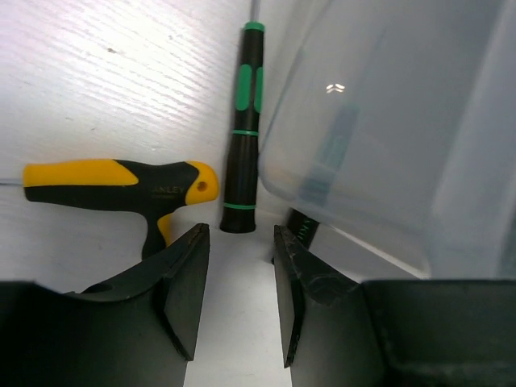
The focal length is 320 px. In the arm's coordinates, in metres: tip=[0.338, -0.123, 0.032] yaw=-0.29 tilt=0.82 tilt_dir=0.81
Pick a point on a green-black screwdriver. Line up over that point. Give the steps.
Green-black screwdriver: pixel (242, 137)
Going straight down, the gripper lands at: (236, 229)
Error right in the image ≈ 0.004 m
Error up in the image ≈ 0.044 m
Image right, in the arm's axes = (cos(yaw), sin(yaw)) = (cos(-0.29), sin(-0.29)) = (0.958, -0.286)
Image up, in the arm's axes = (-sin(yaw), cos(yaw)) = (0.286, 0.958)
Move = error right × image right + error up × image up = 0.004 × (0.958, -0.286) + 0.044 × (0.286, 0.958) = (0.016, 0.041) m
Goal = tip + move = (0.338, -0.123) + (0.016, 0.041) = (0.354, -0.082) m
Length of the move = √(0.016² + 0.041²) = 0.044 m
Already lined up (within 0.02 m)? 0.044 ≥ 0.02, so no
